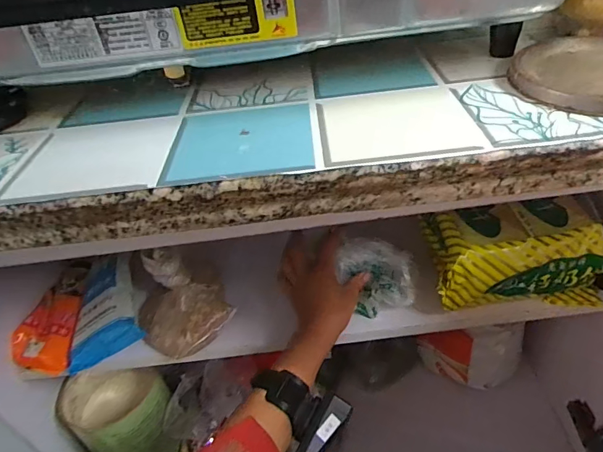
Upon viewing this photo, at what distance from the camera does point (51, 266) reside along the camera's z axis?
0.596m

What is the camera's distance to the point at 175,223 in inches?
11.28

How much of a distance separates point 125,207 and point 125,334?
0.316 m

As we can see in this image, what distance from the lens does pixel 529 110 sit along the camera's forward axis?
0.287 metres

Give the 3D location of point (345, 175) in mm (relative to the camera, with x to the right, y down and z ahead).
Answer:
(26, -29, 260)

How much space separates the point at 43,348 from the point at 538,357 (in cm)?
75.7

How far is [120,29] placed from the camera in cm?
31.2

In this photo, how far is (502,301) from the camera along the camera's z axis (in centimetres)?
52.6

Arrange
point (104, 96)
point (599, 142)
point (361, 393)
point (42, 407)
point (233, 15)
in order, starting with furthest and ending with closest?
point (361, 393) > point (42, 407) > point (104, 96) > point (233, 15) > point (599, 142)

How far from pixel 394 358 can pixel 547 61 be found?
24.22 inches

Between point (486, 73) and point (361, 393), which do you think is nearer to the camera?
point (486, 73)

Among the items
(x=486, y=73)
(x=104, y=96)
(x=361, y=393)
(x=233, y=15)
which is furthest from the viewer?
(x=361, y=393)

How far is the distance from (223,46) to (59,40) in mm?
110

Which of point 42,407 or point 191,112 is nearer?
point 191,112

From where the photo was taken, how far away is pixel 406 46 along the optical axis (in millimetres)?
406

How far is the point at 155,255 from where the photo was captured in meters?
0.559

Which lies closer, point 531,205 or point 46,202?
point 46,202

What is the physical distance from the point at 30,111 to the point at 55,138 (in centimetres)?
5.6

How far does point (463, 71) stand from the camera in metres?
0.349

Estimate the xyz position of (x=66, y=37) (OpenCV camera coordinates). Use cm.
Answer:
(-16.0, -12.9, 31.3)

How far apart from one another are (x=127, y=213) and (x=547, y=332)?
743mm

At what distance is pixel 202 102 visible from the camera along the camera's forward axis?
0.358 meters

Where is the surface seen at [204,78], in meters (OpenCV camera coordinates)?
(-0.085, -0.129, 0.395)
